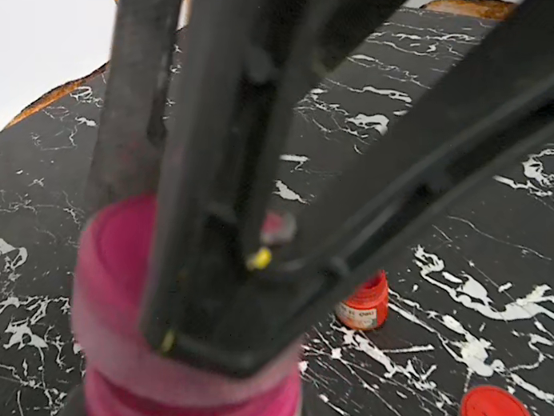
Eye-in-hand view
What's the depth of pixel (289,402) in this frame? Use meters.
0.080 m
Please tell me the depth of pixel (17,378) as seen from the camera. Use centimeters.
34.9 cm
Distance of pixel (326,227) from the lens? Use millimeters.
64 mm
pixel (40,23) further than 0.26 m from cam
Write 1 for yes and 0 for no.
1
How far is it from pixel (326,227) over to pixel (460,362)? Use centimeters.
31.0 cm
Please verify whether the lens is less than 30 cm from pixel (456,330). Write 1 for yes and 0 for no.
0
